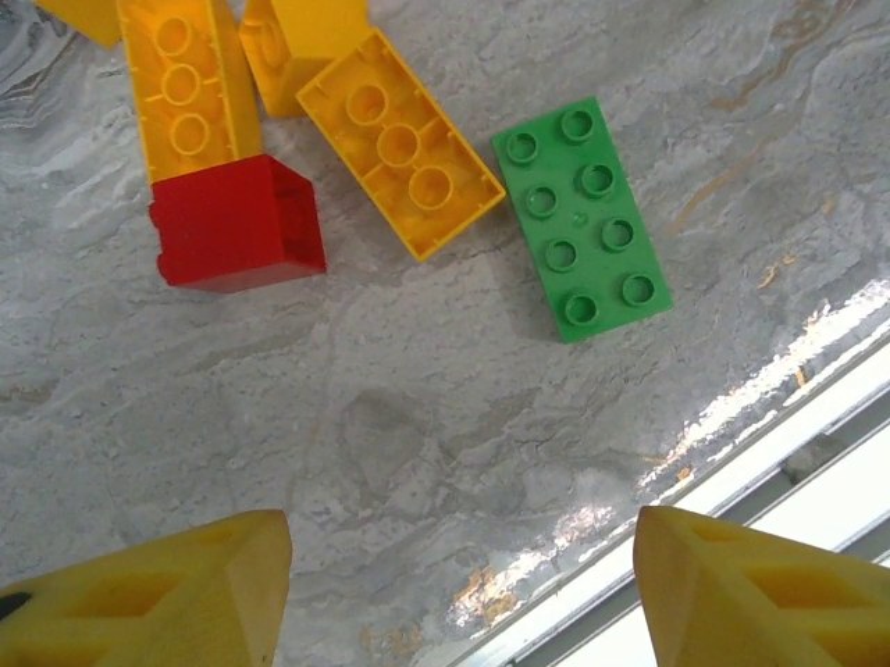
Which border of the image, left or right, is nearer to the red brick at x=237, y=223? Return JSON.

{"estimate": "left"}

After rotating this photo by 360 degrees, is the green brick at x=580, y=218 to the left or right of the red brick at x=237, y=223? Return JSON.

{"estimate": "right"}

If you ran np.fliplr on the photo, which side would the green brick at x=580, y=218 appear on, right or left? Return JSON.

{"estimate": "left"}

